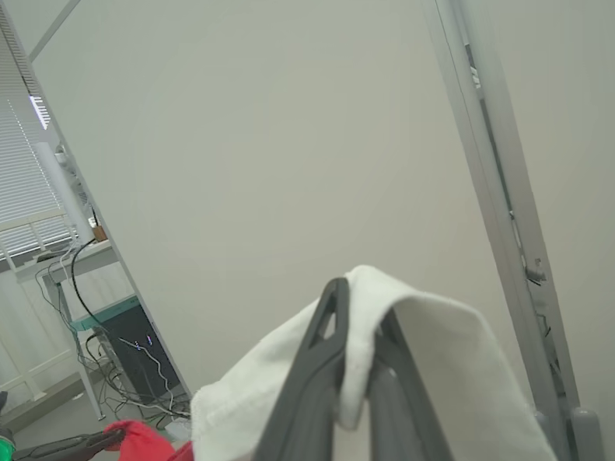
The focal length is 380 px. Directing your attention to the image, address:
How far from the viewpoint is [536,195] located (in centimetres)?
49.7

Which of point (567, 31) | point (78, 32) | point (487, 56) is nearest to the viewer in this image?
point (567, 31)

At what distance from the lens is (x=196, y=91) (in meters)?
0.78

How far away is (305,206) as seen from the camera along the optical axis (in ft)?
2.37

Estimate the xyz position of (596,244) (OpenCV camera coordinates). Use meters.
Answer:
(0.384, 0.019, 0.471)

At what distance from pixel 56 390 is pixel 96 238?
1606mm

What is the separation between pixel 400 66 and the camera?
545mm

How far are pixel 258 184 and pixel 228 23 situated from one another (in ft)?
0.96

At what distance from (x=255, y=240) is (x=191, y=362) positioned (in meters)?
0.50

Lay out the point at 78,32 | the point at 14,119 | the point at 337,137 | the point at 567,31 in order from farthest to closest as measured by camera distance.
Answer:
the point at 14,119
the point at 78,32
the point at 337,137
the point at 567,31

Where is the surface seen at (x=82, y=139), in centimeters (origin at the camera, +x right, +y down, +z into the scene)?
(-59.3, -24.0, 106.4)

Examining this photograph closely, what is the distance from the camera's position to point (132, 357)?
180.5 centimetres

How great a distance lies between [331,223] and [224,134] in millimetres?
283

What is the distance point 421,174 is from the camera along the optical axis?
579 mm

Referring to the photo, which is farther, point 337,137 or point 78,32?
point 78,32

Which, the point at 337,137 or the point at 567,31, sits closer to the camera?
the point at 567,31

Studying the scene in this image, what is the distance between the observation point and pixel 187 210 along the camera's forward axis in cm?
91.3

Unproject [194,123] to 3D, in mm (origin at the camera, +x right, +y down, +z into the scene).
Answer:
(-230, -219, 812)

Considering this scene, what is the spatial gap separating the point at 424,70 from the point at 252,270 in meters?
0.54

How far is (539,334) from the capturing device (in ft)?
1.82

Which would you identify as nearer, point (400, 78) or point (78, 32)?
point (400, 78)

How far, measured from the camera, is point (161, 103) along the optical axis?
850mm

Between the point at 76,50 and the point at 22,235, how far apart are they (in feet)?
6.30
